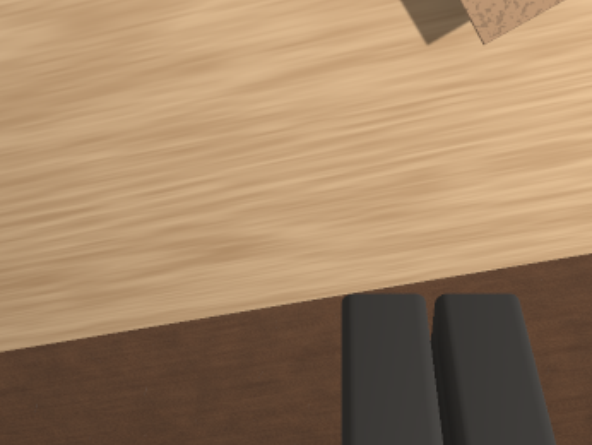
Depth to pixel 274,100, please. Use a full sentence.
=> The estimated depth of pixel 274,100 from the camera is 0.393 meters.
Depth to pixel 221,274, please. Use a full sentence.
=> The estimated depth of pixel 221,274 from the camera is 0.465 meters.
Depth to pixel 562,108, please. Use a full sentence.
=> The estimated depth of pixel 562,108 from the camera is 0.387 meters.
Depth to pixel 134,339, please. Use a full sentence.
=> The estimated depth of pixel 134,339 from the camera is 1.824 meters.
Depth to pixel 479,207, please. Use a full sentence.
=> The estimated depth of pixel 479,207 from the camera is 0.427 meters.
